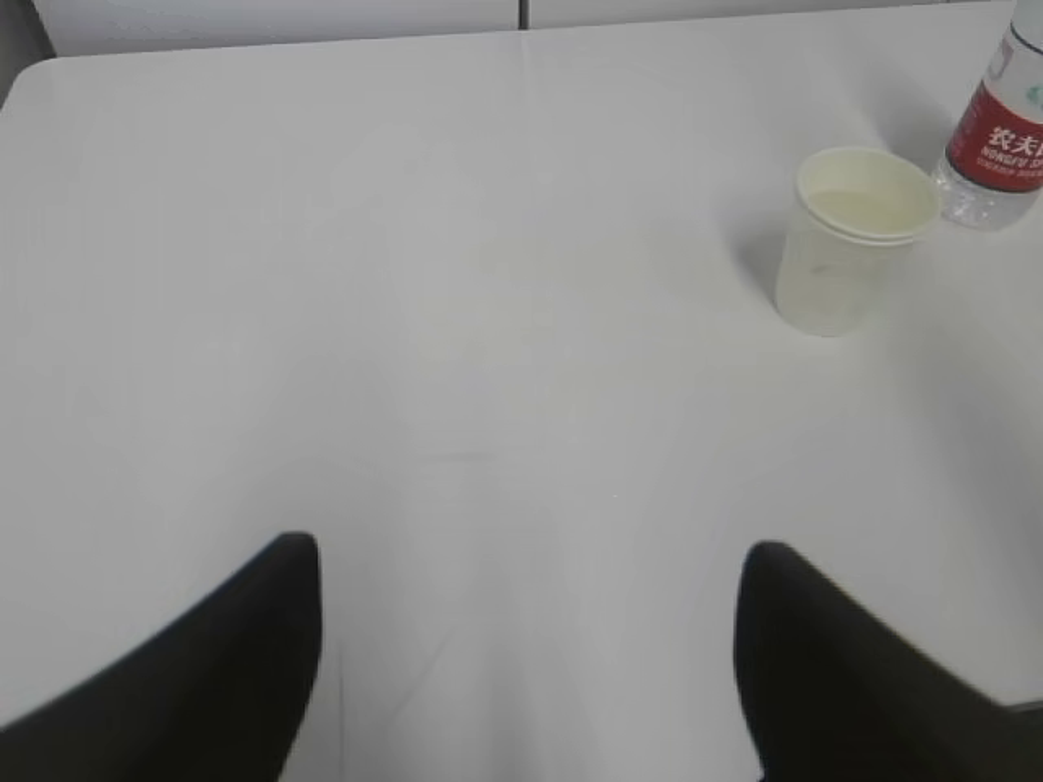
Find the cup and give the pixel. Format: JSON
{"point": [848, 237]}
What's the depth to the bottle? Use centimetres. Format: JSON
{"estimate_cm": 46.1}
